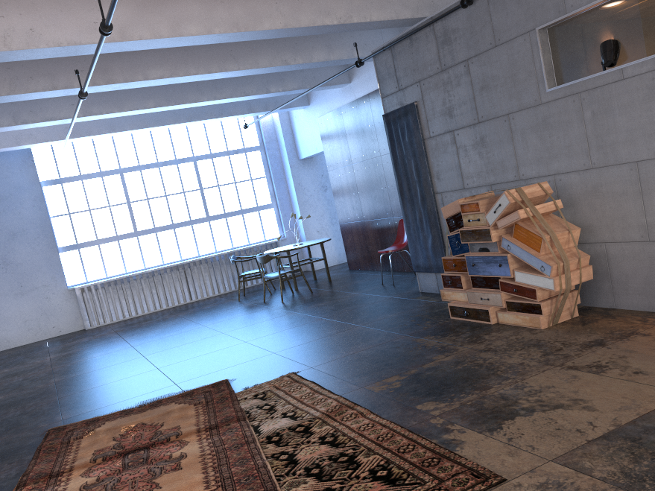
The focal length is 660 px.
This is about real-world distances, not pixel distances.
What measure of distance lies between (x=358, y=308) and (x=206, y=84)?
15.0 ft

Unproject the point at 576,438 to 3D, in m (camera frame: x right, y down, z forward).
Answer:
(1.37, 1.07, 3.53)

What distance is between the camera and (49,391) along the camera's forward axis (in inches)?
317

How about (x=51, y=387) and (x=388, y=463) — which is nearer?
(x=388, y=463)

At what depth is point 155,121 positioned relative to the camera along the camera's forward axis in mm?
12469

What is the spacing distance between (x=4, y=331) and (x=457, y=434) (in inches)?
443

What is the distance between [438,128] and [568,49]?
218 cm

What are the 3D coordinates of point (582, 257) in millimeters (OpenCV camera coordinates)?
(2285, 106, 5783)

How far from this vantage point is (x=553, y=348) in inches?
207

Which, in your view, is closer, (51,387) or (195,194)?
(51,387)

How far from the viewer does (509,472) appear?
3334 millimetres

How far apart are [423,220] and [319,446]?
490 centimetres

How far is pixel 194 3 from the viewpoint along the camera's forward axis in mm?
6958

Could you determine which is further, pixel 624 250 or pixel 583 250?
pixel 583 250

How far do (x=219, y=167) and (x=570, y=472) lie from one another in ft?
40.6

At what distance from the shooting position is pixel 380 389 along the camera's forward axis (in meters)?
5.21

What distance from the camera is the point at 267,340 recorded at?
8165mm

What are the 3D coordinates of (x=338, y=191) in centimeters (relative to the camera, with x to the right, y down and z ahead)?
(23, -109, 1330)

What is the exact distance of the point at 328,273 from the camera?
1252cm

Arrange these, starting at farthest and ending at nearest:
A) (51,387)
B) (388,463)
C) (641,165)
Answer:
1. (51,387)
2. (641,165)
3. (388,463)

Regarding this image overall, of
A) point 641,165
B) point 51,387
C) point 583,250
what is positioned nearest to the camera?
point 641,165

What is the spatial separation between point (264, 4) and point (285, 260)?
8172 mm

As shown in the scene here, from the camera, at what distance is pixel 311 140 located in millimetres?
14034
